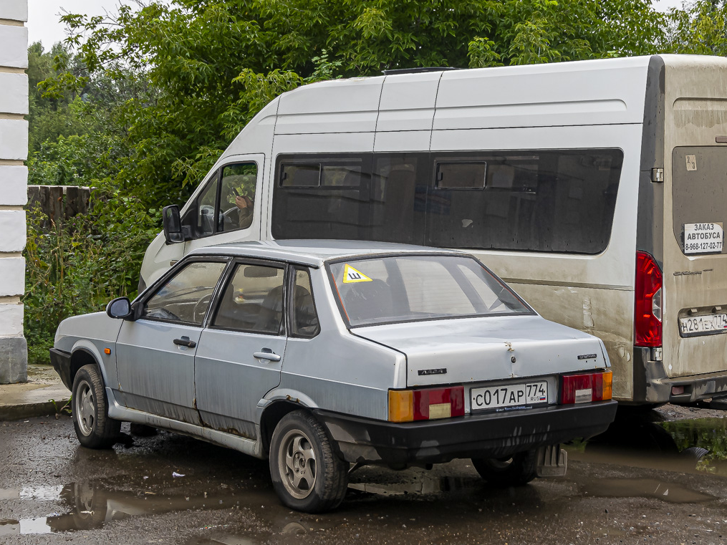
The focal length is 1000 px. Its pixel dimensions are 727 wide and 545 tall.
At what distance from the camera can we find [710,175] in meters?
7.10

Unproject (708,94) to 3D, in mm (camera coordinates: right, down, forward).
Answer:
(2422, -1254, 7057)

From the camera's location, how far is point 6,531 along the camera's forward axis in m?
5.18

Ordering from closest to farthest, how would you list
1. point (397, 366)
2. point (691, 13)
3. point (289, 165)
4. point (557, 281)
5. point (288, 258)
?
point (397, 366)
point (288, 258)
point (557, 281)
point (289, 165)
point (691, 13)

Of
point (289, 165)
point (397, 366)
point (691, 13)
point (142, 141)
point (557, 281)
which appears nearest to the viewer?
point (397, 366)

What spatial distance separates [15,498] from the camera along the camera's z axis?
589cm

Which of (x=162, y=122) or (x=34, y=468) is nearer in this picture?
(x=34, y=468)

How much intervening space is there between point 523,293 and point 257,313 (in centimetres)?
246

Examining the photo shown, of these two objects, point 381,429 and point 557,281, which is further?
point 557,281

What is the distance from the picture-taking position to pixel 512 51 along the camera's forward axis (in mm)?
13892

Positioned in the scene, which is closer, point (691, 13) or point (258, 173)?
point (258, 173)

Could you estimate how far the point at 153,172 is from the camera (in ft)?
49.2

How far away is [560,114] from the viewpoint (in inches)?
290

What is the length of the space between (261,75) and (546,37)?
4063 mm

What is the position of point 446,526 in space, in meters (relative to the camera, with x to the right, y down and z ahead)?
(0.44, 1.34, 5.30)

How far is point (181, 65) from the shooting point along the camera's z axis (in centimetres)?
1444

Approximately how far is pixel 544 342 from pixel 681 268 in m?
1.97

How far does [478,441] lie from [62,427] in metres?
4.32

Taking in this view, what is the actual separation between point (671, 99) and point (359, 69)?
7942 millimetres

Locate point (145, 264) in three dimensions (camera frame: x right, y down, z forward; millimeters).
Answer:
(-2411, -87, 11074)

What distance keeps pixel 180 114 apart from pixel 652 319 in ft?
32.5

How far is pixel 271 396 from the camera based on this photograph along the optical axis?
219 inches

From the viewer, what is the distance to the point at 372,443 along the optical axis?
499 cm
